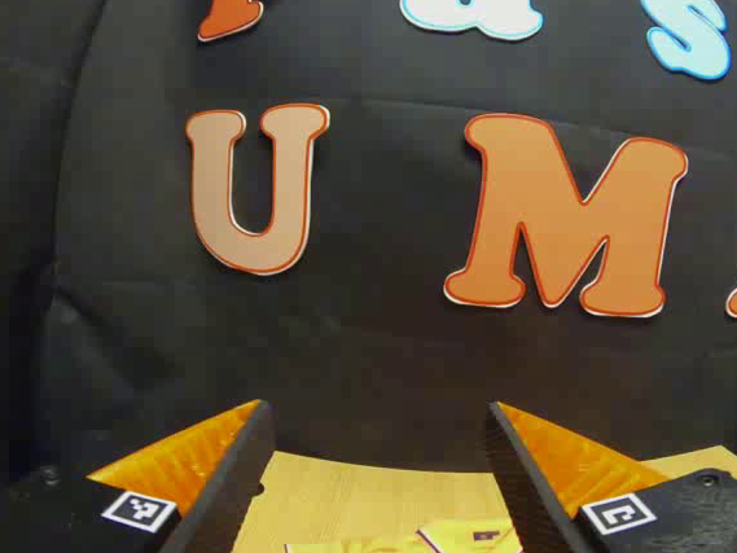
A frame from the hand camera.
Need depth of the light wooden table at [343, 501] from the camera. 605 mm
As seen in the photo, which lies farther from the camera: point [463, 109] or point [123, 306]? point [123, 306]
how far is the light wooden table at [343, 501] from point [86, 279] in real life 647 mm
